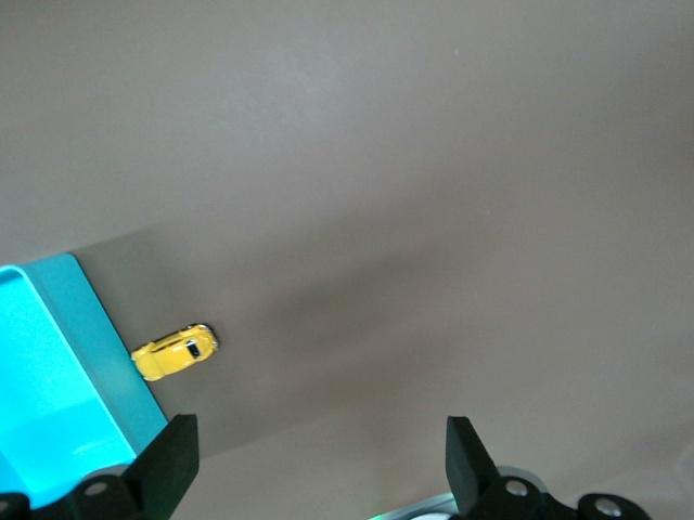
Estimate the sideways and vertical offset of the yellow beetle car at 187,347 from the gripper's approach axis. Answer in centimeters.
19.3 left, 7.1 down

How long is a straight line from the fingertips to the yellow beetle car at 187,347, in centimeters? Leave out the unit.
40.5

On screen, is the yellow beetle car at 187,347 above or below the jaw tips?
above

